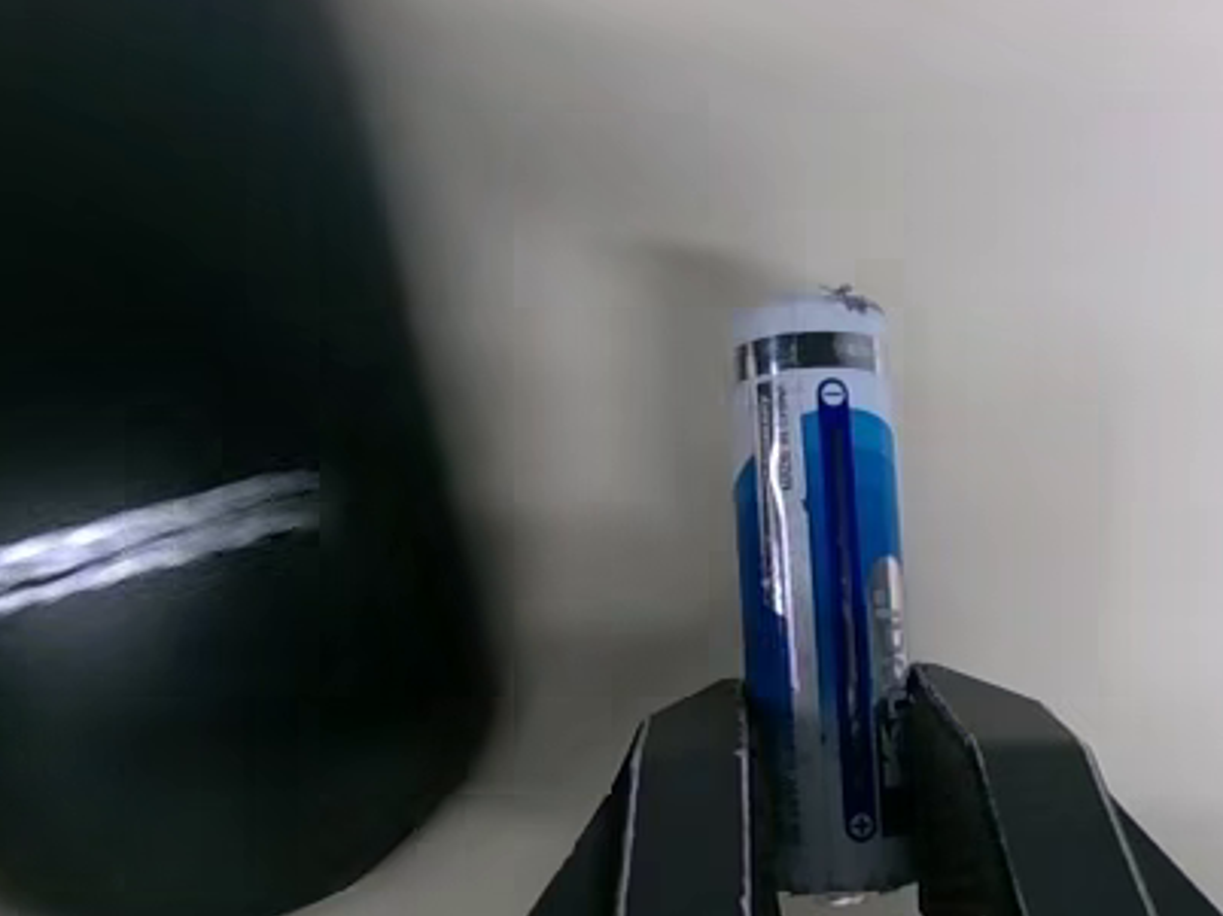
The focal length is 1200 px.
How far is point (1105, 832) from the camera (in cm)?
7.1
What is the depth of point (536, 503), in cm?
11.1
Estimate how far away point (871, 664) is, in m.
0.091
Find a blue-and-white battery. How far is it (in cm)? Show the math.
Position in the image: (819, 543)
Edge pixels: (807, 301), (839, 896)
Span in pixels = √((839 − 807)² + (896 − 301)²) = 596 px
Real span ≈ 4.6 cm
Distance from the camera = focal length × real span / span in pixels = 1200 × 4.6 / 596 = 9.3 cm
